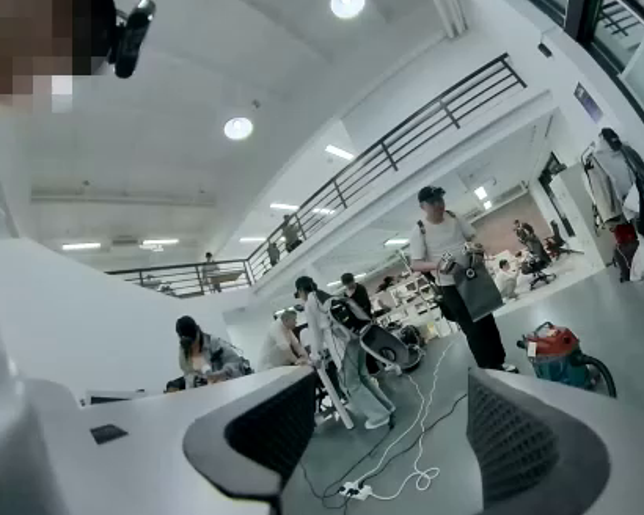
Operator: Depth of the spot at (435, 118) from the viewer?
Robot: It's about 340.2 cm away.
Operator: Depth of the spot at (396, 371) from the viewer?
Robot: It's about 301.4 cm away.
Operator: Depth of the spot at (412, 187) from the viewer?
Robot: It's about 363.2 cm away.
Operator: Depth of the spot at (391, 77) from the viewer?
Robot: It's about 393.4 cm away.
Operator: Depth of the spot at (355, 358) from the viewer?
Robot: It's about 202.5 cm away.
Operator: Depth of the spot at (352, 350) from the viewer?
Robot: It's about 203.0 cm away.
